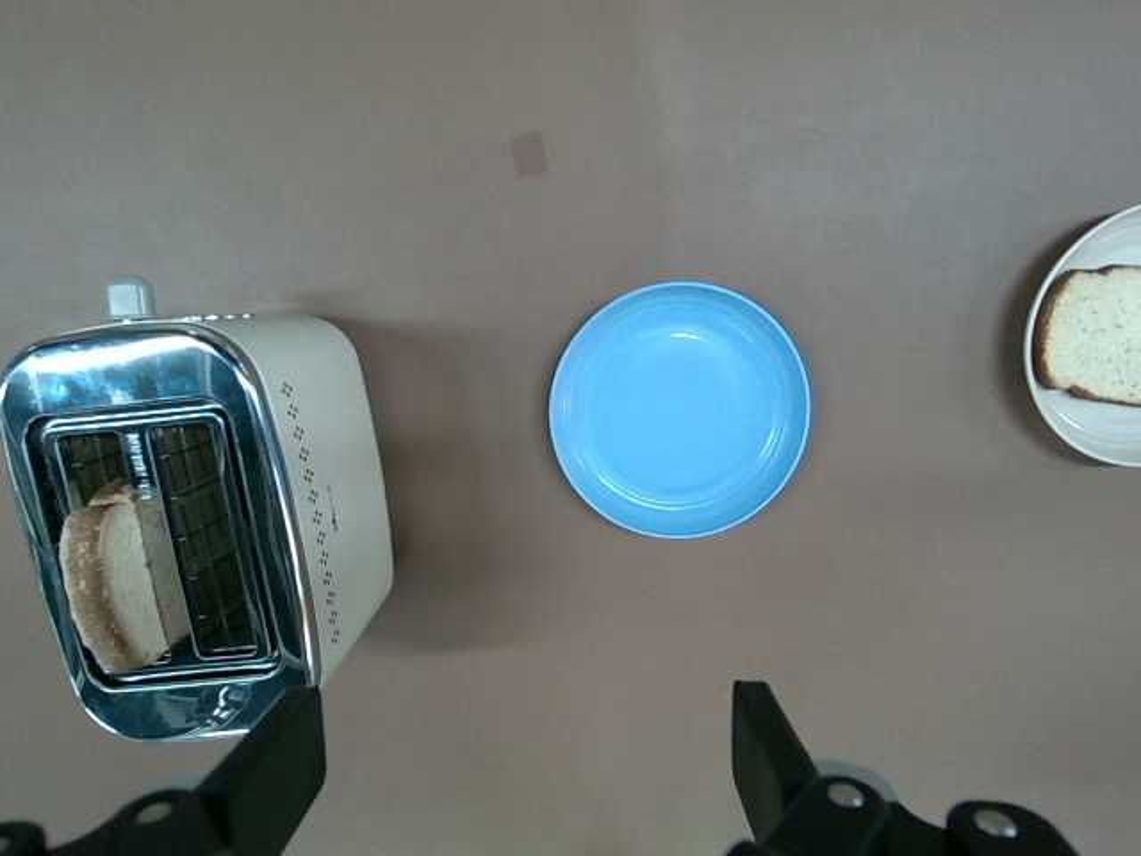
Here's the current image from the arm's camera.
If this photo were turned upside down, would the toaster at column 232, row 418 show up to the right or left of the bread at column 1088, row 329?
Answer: right
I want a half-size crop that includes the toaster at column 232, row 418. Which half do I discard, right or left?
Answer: right
